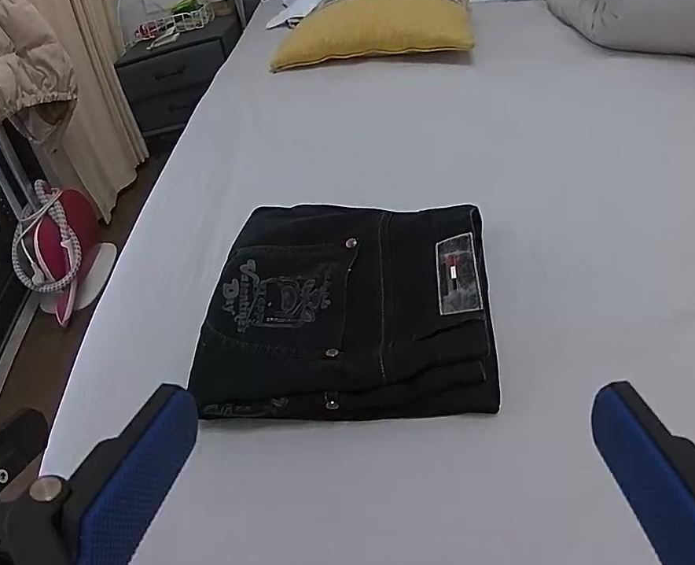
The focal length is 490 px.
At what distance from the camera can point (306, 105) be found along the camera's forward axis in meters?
0.79

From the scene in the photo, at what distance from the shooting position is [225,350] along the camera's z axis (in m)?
0.41

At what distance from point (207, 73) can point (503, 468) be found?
1702 mm

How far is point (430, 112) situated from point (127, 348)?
0.53 meters

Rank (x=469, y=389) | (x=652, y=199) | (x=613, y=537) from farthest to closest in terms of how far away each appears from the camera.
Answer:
(x=652, y=199) > (x=469, y=389) > (x=613, y=537)

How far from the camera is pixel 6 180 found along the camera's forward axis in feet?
4.02

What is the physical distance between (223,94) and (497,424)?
2.707 ft

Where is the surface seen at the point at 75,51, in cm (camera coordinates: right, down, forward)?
(-96.7, -76.9, 136.3)

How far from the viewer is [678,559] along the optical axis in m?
0.06

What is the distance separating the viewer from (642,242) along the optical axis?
1.399 ft

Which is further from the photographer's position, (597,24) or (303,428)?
(597,24)

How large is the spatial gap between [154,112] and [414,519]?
6.042 ft

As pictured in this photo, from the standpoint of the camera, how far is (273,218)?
539 mm

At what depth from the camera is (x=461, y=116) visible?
669mm

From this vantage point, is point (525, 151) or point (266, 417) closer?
point (266, 417)

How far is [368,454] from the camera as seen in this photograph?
343 millimetres

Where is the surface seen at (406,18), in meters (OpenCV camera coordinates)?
(0.109, -0.514, 0.851)

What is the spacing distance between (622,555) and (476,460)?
0.13 metres

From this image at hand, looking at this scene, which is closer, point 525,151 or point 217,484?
point 217,484

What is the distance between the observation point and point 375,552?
290 millimetres

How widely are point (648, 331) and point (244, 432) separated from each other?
34.4 cm

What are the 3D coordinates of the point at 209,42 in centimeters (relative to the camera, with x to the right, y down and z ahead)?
(-50.7, -83.6, 153.8)

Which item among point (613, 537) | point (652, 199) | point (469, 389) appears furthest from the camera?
point (652, 199)
